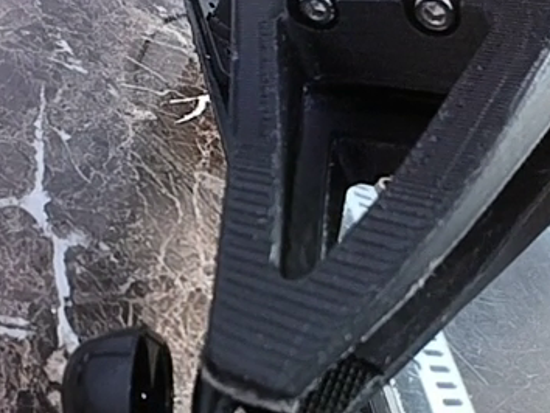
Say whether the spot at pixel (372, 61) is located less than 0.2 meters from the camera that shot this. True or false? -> True
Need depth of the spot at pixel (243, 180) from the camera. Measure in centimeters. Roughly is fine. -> 8 centimeters
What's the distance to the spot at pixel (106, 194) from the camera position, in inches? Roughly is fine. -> 10 inches
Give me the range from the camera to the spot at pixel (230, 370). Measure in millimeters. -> 67 millimeters
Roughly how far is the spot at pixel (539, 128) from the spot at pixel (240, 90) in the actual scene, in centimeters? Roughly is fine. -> 5 centimeters
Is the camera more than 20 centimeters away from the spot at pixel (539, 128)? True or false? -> False
